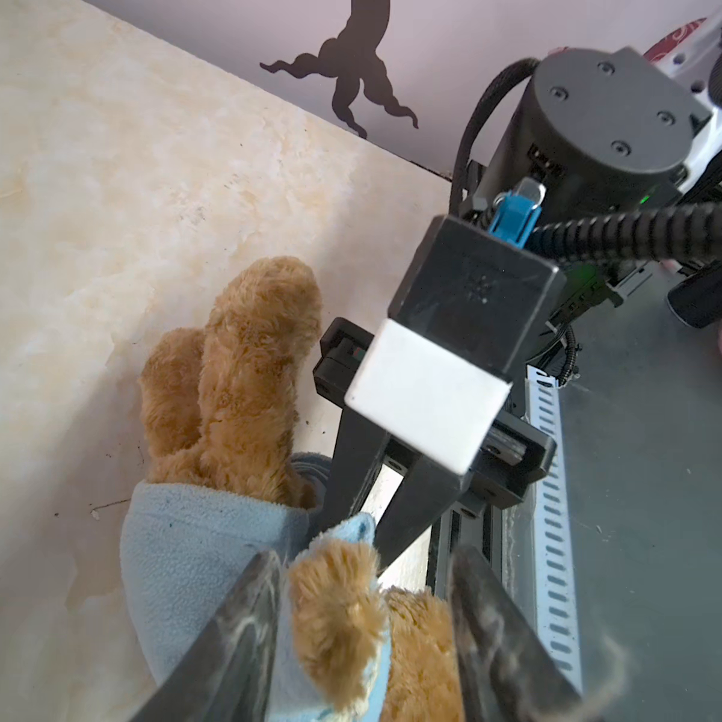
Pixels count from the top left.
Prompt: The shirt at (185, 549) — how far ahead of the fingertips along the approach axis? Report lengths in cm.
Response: That'd be 4.5 centimeters.

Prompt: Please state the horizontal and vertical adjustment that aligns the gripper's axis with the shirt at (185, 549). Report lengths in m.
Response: Move the gripper 0.067 meters left and 0.048 meters down.

